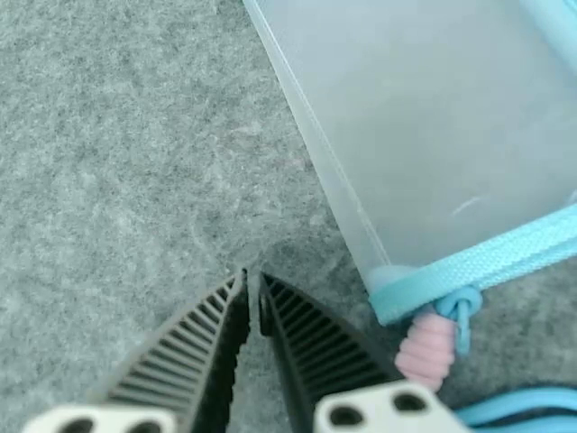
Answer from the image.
1. How far away from the viewer does pixel x=126, y=246 sit (inches)? Round it. Just the number.
6
2. Please determine how far apart pixel x=4, y=102 and pixel x=211, y=191 are. I need it in inches. Round it. Just the number.
5
3. Range to pixel x=251, y=170 (inches)? Round it. Just the number.
6
4. How far away from the viewer does pixel x=211, y=191 sit (inches)? Round it. Just the number.
6
